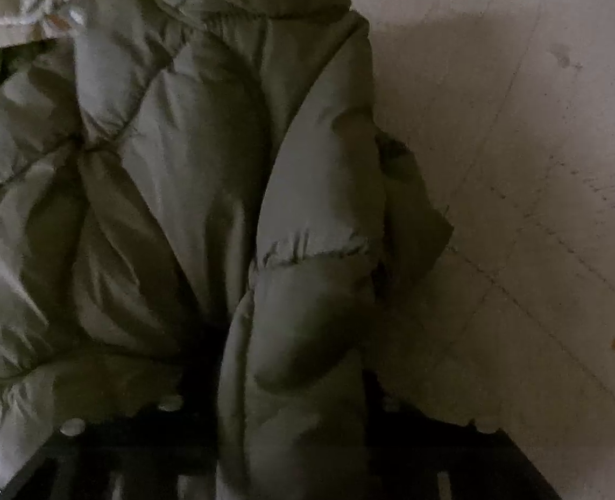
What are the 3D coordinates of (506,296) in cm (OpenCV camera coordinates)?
(8.3, 1.9, 12.0)

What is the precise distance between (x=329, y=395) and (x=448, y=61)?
0.599ft

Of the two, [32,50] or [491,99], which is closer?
[491,99]

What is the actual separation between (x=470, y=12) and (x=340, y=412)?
0.238 metres

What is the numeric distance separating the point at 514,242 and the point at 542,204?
0.079 feet

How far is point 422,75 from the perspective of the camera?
0.532ft

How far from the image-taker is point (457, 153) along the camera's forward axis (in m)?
0.144

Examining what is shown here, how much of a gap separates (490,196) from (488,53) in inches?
3.74

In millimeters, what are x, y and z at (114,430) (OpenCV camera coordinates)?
(-46, 44, 62)

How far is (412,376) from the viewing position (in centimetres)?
12.7

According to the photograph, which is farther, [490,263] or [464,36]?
[464,36]

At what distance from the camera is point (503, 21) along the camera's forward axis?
148 millimetres

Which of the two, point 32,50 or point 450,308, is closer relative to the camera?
point 450,308

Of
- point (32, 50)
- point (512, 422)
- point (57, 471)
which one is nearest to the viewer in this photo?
point (57, 471)

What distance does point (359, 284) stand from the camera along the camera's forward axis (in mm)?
82

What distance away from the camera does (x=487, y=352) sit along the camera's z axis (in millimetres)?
117

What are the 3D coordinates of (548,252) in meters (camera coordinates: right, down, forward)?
(0.105, 0.001, 0.116)

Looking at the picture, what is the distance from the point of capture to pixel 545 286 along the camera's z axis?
11.3 cm

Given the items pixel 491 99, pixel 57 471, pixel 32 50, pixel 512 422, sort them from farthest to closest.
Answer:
1. pixel 32 50
2. pixel 491 99
3. pixel 512 422
4. pixel 57 471

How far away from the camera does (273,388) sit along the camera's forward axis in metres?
0.078

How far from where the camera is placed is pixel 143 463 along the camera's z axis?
57 mm

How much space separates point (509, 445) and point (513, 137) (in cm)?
13.6

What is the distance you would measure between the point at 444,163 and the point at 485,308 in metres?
0.069
